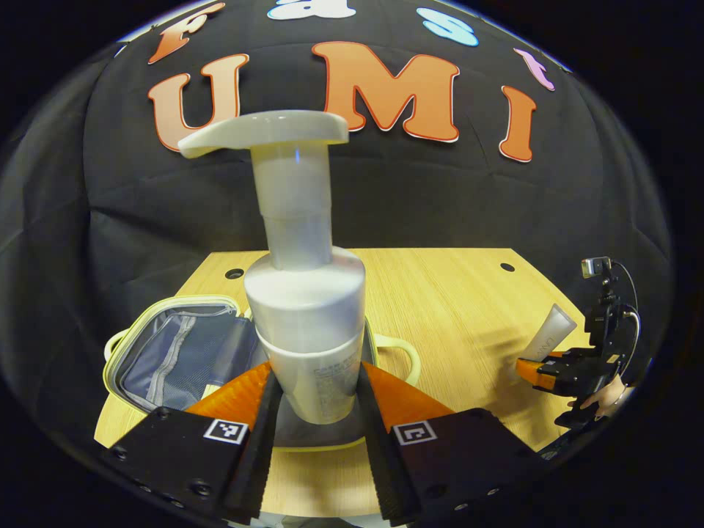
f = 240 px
> Could you tell me how far apart the pump bottle near 306,323 and pixel 390,248 really are?
a: 33.2 cm b: 69.0 cm
b: 69.0 cm
> Identify the one closer to the camera: pixel 443,383 or the pump bottle near 306,323.
a: the pump bottle near 306,323 b: pixel 443,383
a: the pump bottle near 306,323
> Which of these two is further from the camera: the square black-and-white coded marker near 226,432, pixel 444,301?
a: pixel 444,301 b: the square black-and-white coded marker near 226,432
a: pixel 444,301
